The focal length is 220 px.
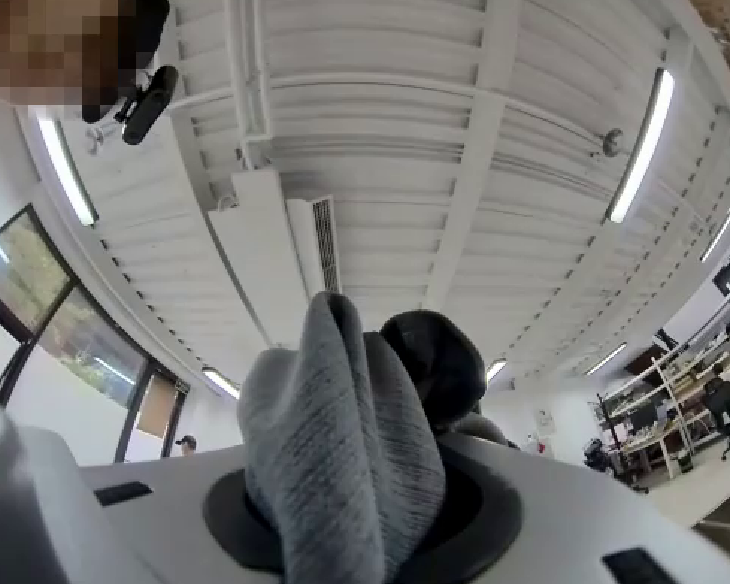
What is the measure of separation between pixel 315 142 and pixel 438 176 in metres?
0.841

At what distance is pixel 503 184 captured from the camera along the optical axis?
1.463 m

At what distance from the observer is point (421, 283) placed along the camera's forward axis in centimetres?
217.4

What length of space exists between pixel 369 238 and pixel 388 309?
3.079 ft

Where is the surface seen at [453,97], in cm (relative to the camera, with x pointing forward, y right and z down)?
(107.5, 51.8, -117.1)

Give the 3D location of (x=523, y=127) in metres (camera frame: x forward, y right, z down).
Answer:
(1.155, 1.057, -1.126)

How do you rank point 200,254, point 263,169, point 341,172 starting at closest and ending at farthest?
point 263,169
point 341,172
point 200,254

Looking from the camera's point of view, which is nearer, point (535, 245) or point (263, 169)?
point (263, 169)

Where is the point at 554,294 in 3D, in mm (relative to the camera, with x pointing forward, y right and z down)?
(2405, 2442, 14)

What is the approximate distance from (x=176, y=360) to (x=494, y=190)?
4.482m

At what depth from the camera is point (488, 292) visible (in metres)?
2.315

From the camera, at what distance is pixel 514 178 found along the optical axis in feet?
4.671

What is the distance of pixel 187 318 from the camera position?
2.407 metres

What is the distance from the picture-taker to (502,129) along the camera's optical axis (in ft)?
3.882

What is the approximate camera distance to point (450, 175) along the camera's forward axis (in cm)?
143.5

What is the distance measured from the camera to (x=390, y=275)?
6.884 ft

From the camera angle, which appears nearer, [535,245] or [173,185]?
[173,185]

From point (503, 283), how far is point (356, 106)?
214.5cm

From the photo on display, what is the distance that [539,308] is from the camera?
8.478 ft

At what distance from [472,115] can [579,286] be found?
250.1cm

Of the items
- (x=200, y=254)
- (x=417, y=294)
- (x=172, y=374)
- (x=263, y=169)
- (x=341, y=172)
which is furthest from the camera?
(x=172, y=374)

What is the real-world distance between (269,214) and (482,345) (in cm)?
332.7
